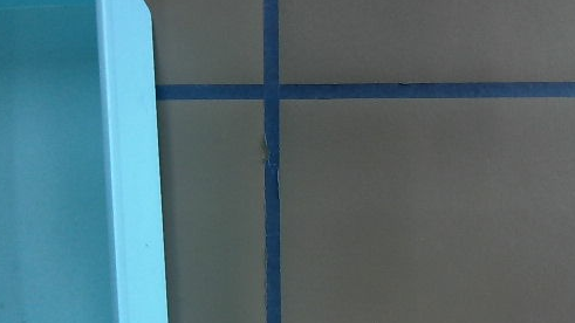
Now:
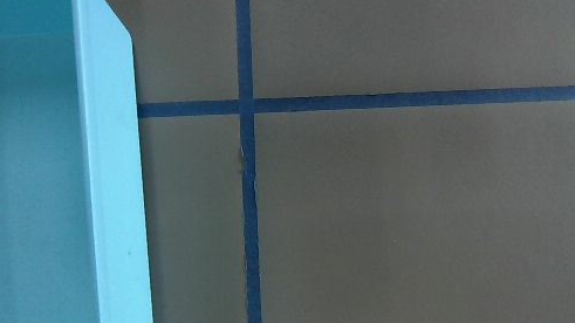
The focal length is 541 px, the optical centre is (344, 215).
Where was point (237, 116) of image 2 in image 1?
[261, 102]
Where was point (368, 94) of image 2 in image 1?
[400, 83]
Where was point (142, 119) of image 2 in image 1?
[160, 102]
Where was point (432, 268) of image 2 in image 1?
[461, 269]
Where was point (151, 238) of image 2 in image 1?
[167, 228]
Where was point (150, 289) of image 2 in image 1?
[165, 282]
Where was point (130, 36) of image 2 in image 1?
[150, 13]
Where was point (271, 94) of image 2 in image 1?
[297, 79]
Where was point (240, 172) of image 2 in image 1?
[263, 162]
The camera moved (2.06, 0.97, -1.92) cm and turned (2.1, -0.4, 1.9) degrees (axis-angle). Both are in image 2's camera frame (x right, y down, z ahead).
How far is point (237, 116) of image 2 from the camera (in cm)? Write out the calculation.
Same point in image 1: (261, 102)
Lens distortion: small
Corrected for the turn = (261, 102) rotated by (-2.1, 0.4, -1.9) degrees = (262, 125)
Parallax in x = 262 − 237 = 25 px
Pixels from centre = 262 − 344 = -82 px
Depth = (focal length × move right − pixels from centre × move ahead) / parallax = (541 × 2.06 − (-82) × (-1.92)) / 25 = (1114.46 − 157.44) / 25 = 957.02 / 25 = 38.3 cm
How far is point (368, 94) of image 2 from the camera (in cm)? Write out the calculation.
Same point in image 1: (400, 83)
Lens distortion: small
Corrected for the turn = (400, 83) rotated by (-2.1, 0.4, -1.9) degrees = (399, 102)
Parallax in x = 399 − 368 = 31 px
Pixels from centre = 399 − 344 = 55 px
Depth = (focal length × move right − pixels from centre × move ahead) / parallax = (541 × 2.06 − 55 × (-1.92)) / 31 = (1114.46 − (-105.6)) / 31 = 1220.06 / 31 = 39.4 cm
